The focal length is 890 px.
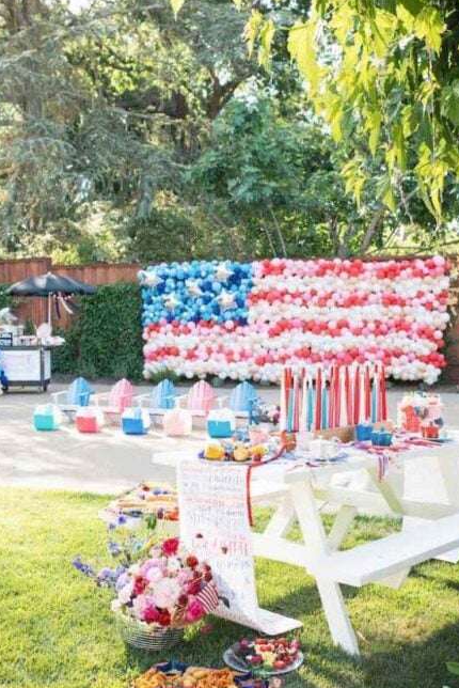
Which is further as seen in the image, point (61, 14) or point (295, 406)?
point (61, 14)

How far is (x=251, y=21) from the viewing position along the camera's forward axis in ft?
10.3

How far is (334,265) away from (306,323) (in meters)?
1.05

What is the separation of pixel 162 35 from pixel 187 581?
19258 mm

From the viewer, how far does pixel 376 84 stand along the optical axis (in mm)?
3333

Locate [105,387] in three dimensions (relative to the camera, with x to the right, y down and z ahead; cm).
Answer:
(-215, 75, 1545)

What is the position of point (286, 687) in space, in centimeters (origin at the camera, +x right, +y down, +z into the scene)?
(23, 136, 353)

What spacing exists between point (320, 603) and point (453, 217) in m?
14.8

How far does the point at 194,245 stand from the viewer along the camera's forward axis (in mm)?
20626

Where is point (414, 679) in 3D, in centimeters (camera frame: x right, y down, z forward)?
(75, 136, 362)

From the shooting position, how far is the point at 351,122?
3.55 metres

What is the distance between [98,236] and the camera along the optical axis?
20.2 metres

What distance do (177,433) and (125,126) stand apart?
44.1 feet

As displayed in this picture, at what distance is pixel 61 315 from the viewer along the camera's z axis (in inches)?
672

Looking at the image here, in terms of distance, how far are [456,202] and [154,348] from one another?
21.8 feet

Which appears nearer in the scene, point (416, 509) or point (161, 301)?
point (416, 509)

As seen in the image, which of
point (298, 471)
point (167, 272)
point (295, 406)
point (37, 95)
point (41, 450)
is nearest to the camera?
point (298, 471)

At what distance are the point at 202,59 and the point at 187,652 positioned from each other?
18.3 m

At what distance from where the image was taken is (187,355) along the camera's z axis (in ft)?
51.2

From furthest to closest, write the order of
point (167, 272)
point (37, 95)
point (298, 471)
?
point (37, 95), point (167, 272), point (298, 471)

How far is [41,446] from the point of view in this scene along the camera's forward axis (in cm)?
918

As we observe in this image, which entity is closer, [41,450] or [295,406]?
[295,406]

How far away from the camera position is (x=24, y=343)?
1425 centimetres
